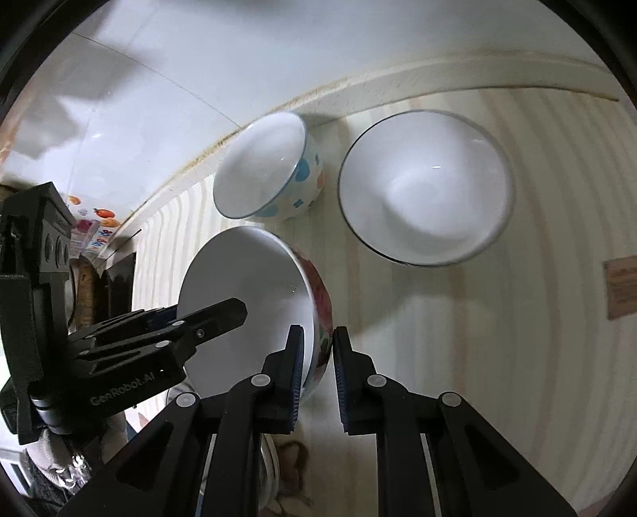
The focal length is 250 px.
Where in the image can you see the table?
(497, 358)

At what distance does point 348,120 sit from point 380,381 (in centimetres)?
26.0

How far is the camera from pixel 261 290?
162 mm

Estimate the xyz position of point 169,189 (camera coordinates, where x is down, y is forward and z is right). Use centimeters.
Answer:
(-14.3, 35.6, -25.7)

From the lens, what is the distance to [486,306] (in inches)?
5.89

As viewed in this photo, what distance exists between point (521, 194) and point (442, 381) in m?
0.16

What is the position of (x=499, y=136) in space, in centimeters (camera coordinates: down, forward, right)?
(-12.5, 15.3, 16.8)

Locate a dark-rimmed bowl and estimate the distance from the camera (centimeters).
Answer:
(426, 186), 17.9 centimeters

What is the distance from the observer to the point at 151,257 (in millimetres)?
425

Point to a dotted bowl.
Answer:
(270,167)

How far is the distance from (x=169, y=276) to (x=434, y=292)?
393 millimetres

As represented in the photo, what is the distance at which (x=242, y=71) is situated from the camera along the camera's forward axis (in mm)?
173

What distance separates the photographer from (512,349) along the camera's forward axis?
0.435 feet

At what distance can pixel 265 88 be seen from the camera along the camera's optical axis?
0.20 metres

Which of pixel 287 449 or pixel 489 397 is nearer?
pixel 489 397

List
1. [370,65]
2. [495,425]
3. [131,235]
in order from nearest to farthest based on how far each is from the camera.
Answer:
[495,425] < [370,65] < [131,235]

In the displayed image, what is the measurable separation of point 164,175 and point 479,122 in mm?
442

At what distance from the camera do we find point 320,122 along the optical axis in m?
0.24

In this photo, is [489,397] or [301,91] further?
[301,91]

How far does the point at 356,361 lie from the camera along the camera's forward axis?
0.09 m
